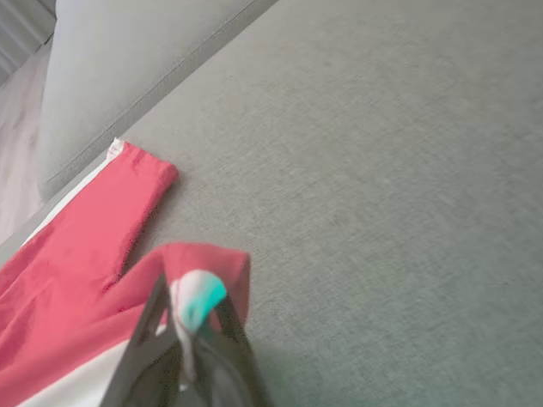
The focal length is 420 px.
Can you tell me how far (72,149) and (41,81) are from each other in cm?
235.9

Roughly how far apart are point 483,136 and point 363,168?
0.05 m

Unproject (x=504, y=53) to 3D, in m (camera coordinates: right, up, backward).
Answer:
(0.115, 0.075, -0.245)

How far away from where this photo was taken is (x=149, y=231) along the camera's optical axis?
0.29m

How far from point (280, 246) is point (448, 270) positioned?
8.1cm

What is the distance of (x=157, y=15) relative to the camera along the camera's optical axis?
658 mm

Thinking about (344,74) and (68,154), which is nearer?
(344,74)

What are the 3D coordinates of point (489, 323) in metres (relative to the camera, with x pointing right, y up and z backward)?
(0.081, -0.046, -0.173)

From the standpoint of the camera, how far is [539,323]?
16.6 centimetres

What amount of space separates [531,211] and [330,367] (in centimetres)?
10.2

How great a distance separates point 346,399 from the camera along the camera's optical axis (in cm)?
17.8

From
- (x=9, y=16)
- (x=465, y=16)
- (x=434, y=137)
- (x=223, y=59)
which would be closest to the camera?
(x=434, y=137)

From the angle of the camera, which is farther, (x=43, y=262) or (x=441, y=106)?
(x=43, y=262)

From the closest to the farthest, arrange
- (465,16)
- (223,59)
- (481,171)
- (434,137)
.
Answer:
1. (481,171)
2. (434,137)
3. (465,16)
4. (223,59)

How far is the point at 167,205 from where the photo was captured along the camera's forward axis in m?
0.30

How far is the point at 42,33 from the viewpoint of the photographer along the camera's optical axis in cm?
324.3

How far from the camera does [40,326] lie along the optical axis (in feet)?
0.85

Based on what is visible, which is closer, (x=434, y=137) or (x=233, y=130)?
(x=434, y=137)

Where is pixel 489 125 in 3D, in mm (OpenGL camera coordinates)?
(100, 35, -224)

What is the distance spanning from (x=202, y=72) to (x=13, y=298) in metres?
0.28

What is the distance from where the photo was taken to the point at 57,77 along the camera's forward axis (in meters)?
0.81

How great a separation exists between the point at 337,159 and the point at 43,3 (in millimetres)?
3752

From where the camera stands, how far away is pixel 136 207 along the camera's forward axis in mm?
300
